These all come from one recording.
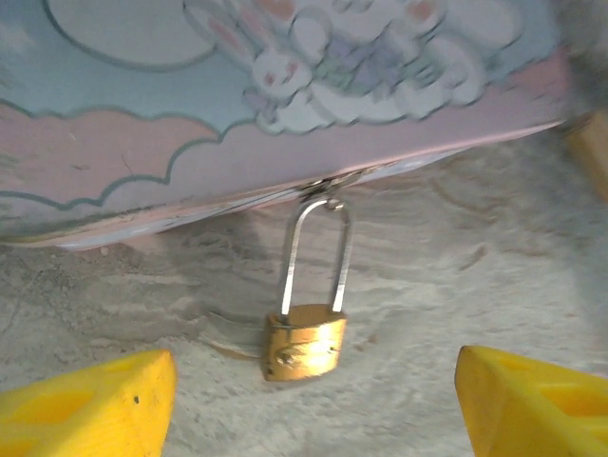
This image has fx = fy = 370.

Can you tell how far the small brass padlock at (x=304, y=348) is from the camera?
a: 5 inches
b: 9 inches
a
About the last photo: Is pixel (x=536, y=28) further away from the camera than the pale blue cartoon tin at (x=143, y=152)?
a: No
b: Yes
b
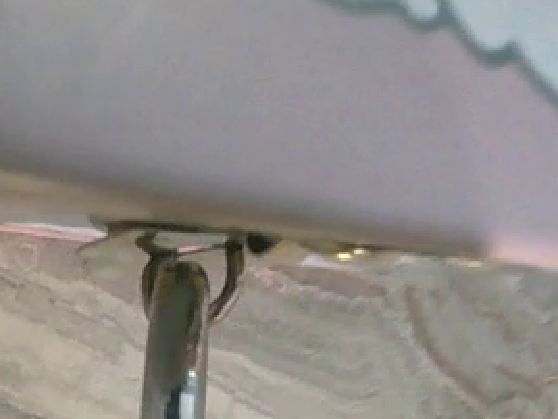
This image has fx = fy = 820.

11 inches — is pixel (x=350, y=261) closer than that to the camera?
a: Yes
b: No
a
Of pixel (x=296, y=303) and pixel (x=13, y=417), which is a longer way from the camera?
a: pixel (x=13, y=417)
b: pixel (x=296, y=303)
b
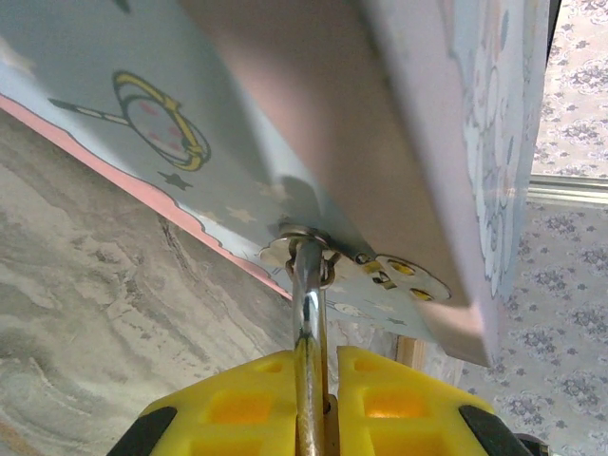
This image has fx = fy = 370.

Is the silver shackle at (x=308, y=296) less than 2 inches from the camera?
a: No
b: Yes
a
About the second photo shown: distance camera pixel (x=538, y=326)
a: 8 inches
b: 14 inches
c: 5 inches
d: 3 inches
a
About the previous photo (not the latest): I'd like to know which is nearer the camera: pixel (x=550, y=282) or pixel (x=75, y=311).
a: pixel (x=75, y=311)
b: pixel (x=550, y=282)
a
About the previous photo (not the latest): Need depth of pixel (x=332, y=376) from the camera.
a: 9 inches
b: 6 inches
b
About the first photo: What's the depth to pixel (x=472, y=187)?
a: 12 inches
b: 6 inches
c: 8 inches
c
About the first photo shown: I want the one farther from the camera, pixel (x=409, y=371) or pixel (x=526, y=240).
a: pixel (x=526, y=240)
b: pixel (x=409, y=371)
a
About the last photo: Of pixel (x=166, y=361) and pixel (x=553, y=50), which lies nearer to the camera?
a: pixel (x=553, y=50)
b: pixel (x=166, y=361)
b
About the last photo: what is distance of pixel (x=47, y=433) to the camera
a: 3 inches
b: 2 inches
a
